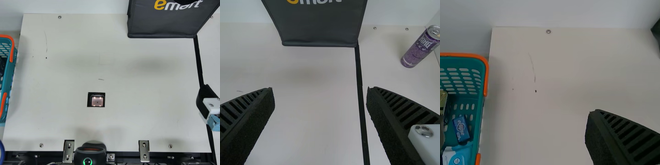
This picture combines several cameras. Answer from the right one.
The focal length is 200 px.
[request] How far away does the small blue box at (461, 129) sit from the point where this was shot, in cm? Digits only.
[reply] 57.2
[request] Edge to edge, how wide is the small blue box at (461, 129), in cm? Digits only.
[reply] 3.7
